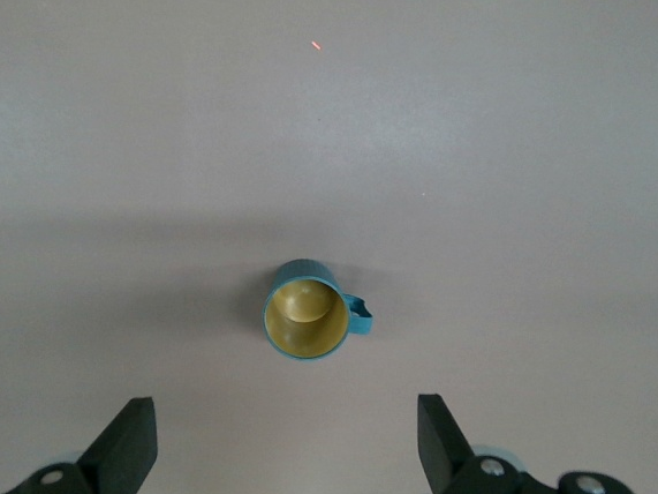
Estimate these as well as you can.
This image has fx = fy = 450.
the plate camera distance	Not in frame
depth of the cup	20 inches
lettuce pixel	Not visible
